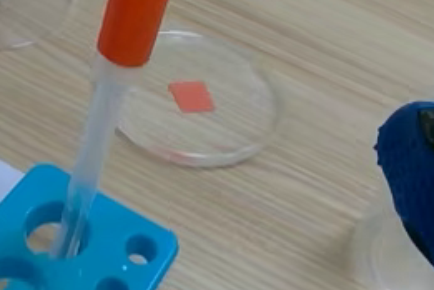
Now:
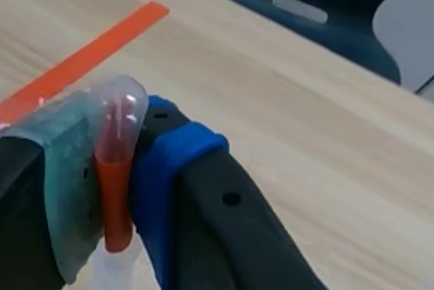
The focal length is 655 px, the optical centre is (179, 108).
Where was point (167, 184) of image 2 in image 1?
on the gripper
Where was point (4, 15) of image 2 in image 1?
out of view
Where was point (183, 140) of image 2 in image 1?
on the gripper
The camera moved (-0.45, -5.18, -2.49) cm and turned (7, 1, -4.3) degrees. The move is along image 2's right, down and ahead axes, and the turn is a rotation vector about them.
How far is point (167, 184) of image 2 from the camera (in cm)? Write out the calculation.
In image 1: it moves with the camera, so can't triangulate
Depth: about 9.9 cm
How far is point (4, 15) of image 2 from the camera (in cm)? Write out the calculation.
In image 1: out of view, so can't triangulate
Depth: about 49.1 cm
